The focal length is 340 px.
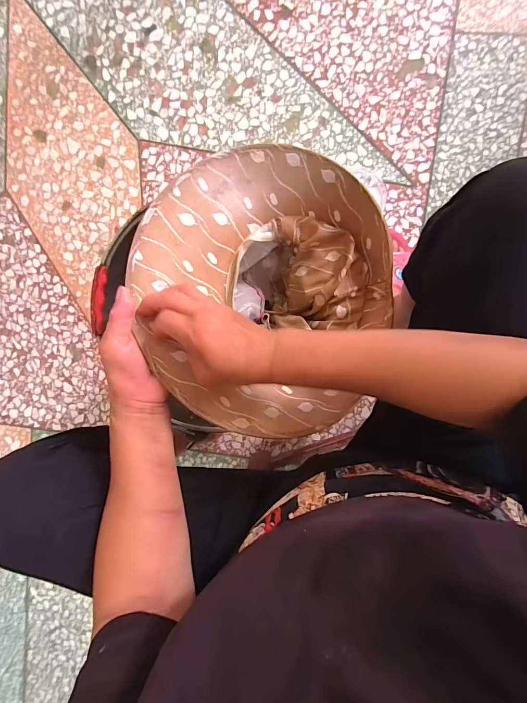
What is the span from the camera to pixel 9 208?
760 mm

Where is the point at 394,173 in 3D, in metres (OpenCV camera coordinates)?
(0.261, -0.354, 0.681)

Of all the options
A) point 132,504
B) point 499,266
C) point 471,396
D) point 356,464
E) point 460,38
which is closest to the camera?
point 471,396

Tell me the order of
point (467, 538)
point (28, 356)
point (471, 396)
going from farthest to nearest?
point (28, 356) → point (471, 396) → point (467, 538)

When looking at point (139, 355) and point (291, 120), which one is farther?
point (291, 120)

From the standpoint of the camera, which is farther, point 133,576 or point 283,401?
point 283,401

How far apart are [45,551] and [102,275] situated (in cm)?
32.2

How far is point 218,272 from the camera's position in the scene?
0.402m

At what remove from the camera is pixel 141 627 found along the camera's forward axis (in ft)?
0.945

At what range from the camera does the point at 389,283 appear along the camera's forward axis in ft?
1.342

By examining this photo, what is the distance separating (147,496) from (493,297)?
1.208 ft

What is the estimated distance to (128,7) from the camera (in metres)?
0.697

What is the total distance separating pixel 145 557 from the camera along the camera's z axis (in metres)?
0.316

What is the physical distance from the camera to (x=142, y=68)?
0.708 metres

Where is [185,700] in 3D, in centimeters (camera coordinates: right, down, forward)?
(-4.3, 19.3, 18.9)

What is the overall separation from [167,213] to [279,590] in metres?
0.353

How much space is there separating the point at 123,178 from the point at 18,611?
1.101 meters

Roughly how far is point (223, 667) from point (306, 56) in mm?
904

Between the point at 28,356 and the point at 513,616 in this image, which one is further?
the point at 28,356

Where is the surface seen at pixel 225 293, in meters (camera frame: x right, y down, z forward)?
(-0.046, -0.069, 0.407)

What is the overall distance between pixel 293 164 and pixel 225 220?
97 mm

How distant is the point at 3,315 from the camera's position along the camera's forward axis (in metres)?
0.793

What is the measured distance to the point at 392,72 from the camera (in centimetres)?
66.1
